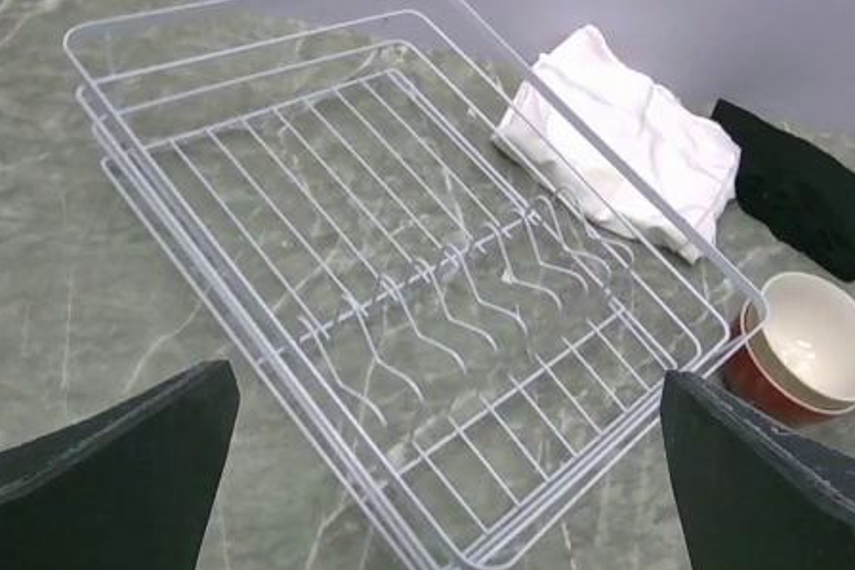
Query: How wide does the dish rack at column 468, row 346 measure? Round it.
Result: 21 inches
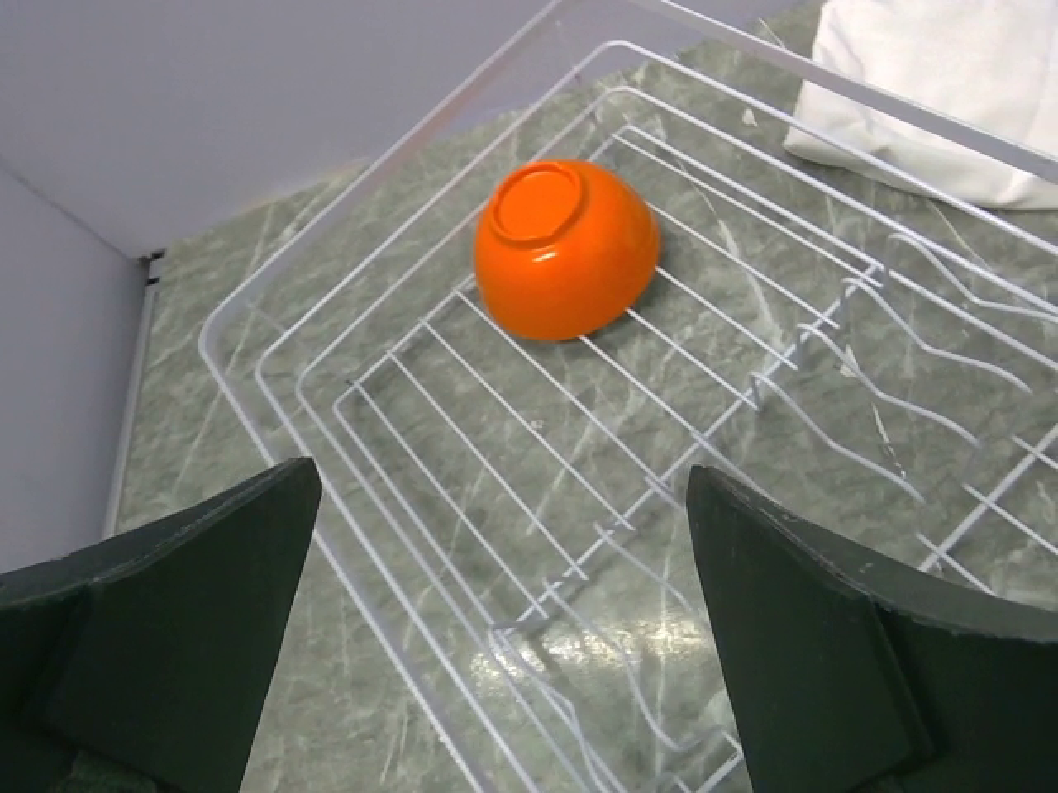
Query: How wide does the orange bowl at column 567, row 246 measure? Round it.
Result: 4 inches
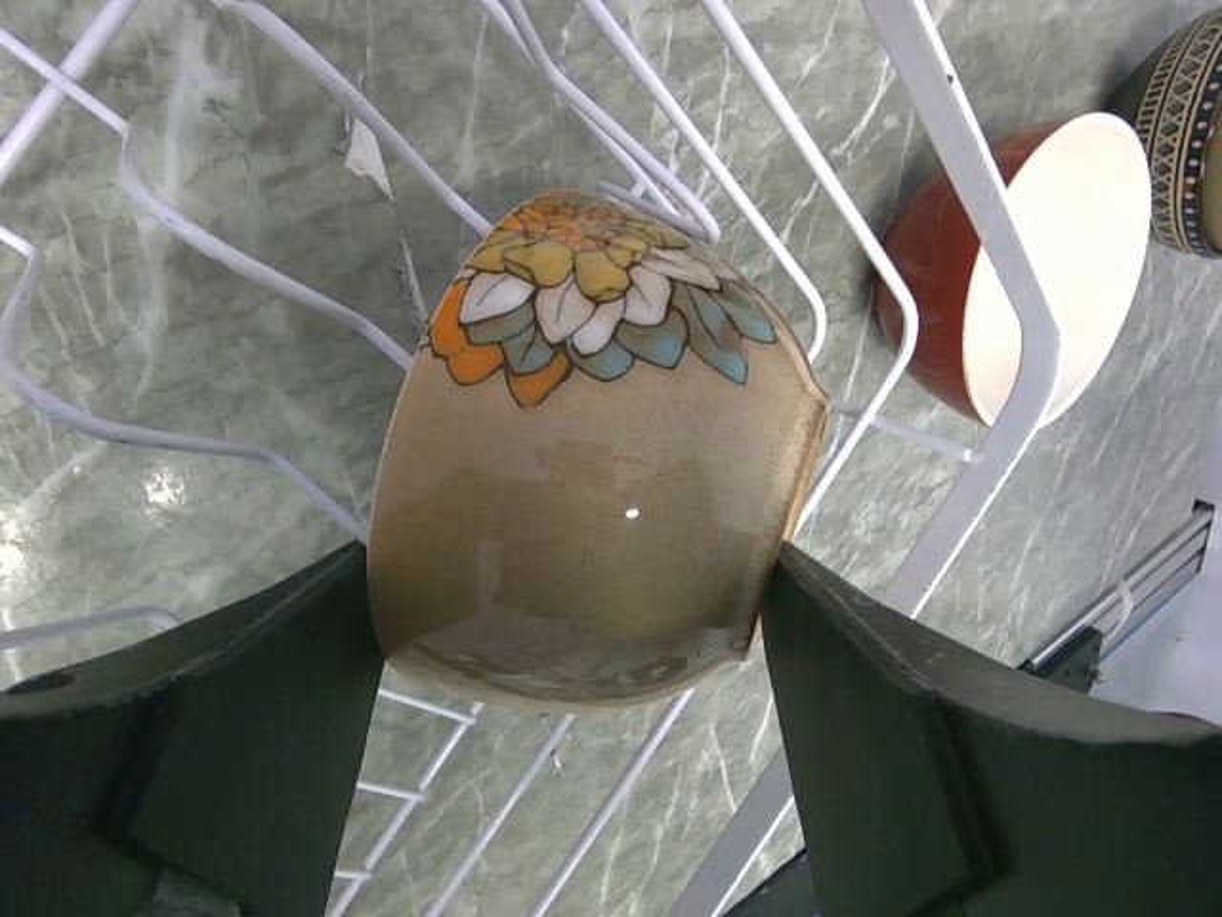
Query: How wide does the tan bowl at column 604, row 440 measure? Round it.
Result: 3 inches
